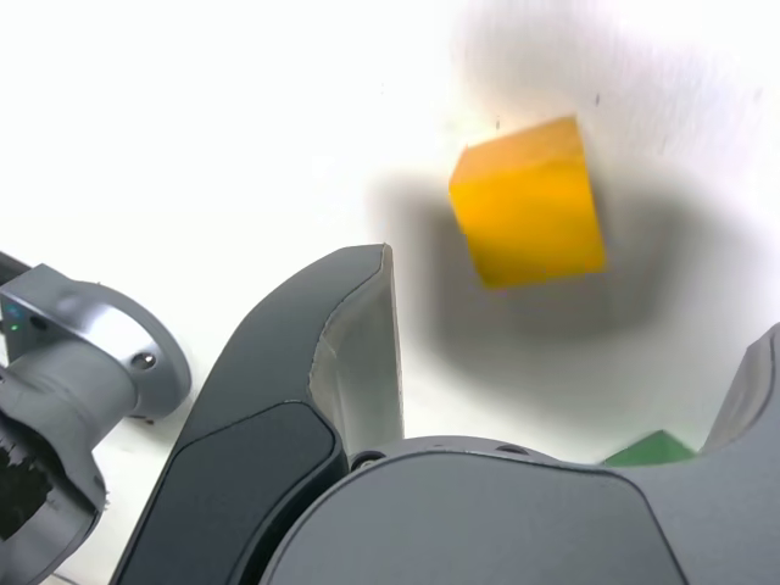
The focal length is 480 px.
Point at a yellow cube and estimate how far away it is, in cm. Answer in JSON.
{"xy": [521, 198], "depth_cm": 14.3}
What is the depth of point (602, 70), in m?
0.15
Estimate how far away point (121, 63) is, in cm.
20.0
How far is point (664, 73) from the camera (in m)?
0.15
